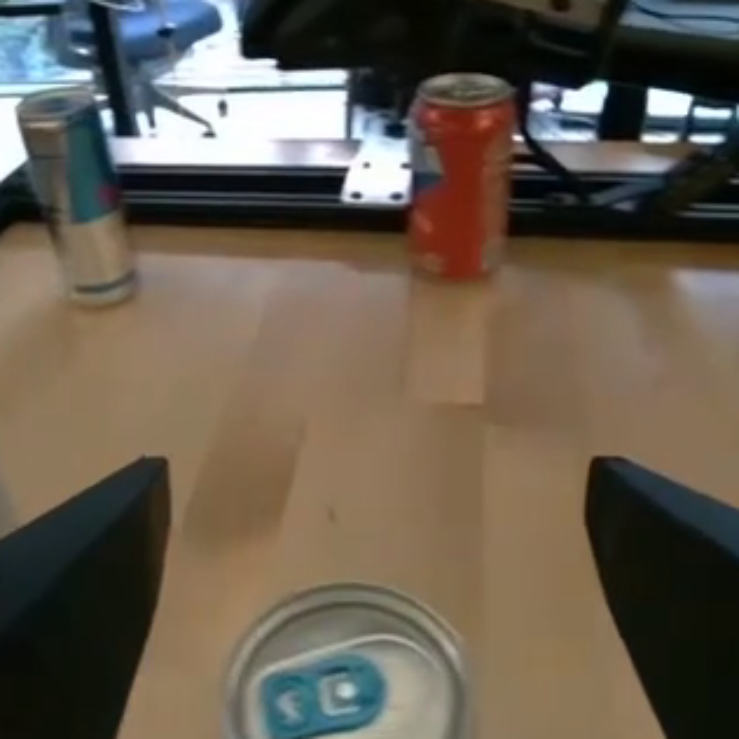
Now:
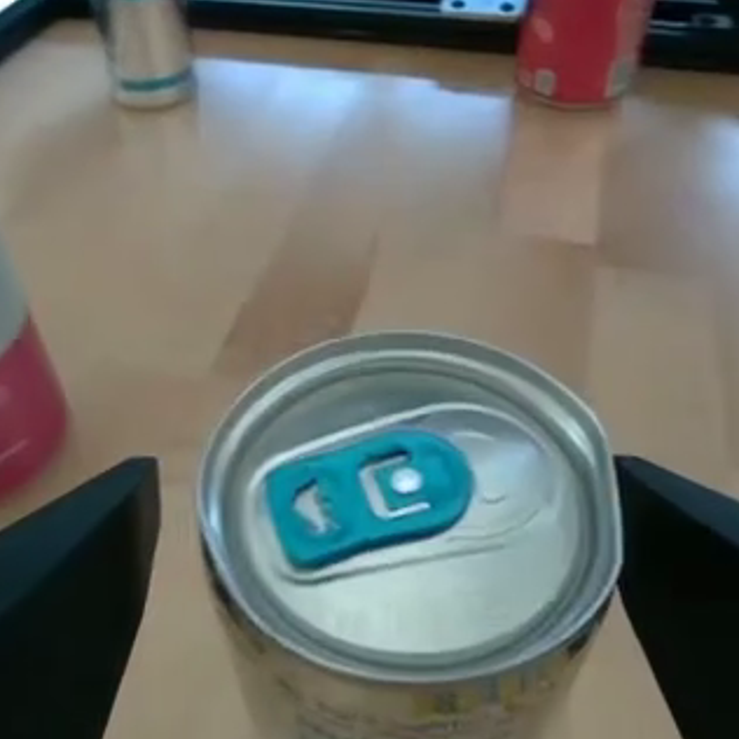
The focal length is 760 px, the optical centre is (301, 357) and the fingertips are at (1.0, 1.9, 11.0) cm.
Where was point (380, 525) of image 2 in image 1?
[327, 719]
